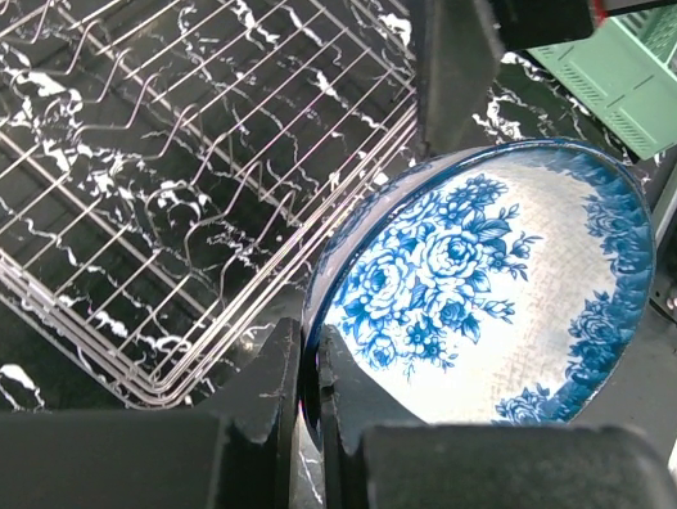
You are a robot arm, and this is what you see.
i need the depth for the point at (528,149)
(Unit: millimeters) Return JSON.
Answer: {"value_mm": 142}
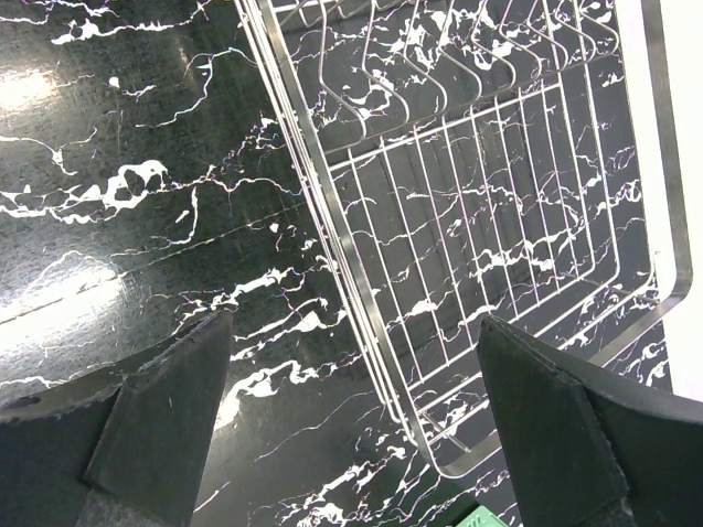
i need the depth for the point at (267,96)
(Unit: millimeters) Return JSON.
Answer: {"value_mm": 312}
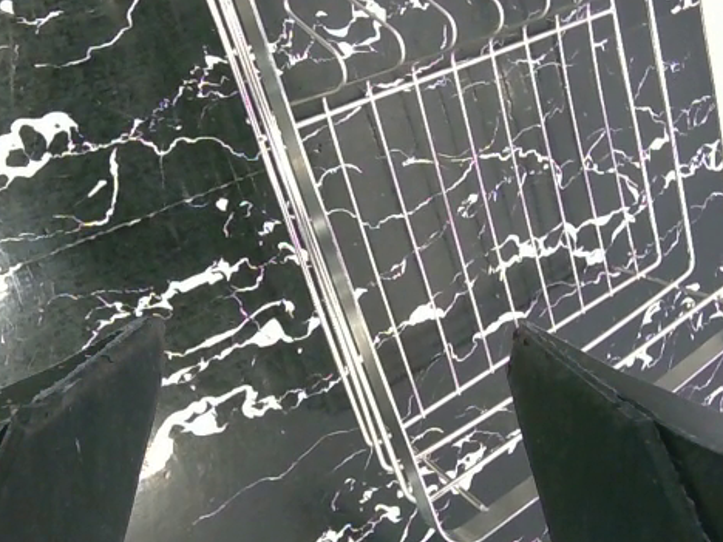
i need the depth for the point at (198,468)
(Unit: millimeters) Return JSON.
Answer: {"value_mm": 342}
